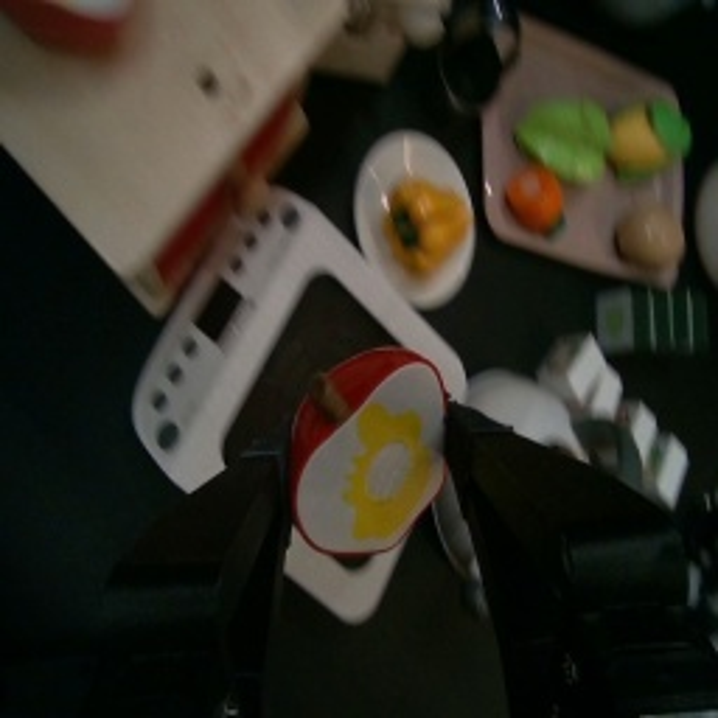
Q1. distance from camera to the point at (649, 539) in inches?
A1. 2.9

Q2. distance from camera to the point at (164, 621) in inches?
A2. 2.7

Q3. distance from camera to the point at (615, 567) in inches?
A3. 2.8

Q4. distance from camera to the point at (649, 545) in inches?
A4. 2.9

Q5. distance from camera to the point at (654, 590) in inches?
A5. 2.8

